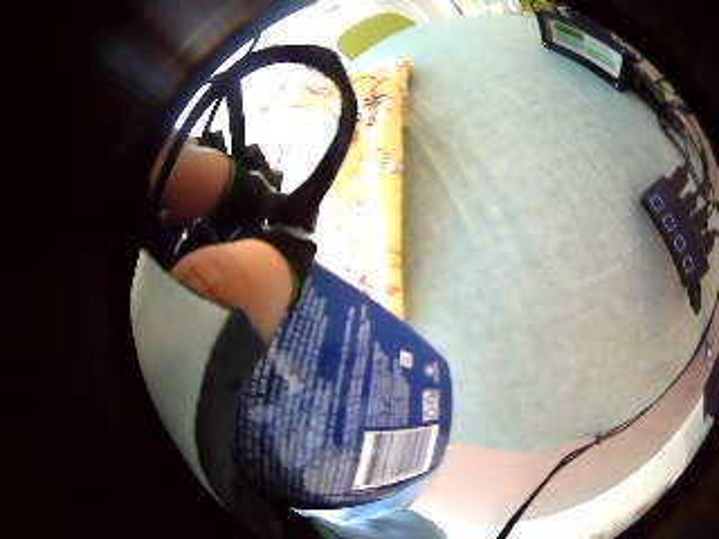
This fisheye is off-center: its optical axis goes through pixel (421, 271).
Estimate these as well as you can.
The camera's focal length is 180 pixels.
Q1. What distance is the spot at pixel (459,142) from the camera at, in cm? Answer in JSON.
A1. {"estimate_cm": 15.8}

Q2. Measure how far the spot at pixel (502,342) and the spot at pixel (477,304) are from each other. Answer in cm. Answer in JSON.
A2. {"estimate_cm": 4.3}

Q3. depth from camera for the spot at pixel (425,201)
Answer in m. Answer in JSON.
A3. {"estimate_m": 0.181}

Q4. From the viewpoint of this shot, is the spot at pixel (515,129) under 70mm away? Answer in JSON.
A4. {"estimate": false}

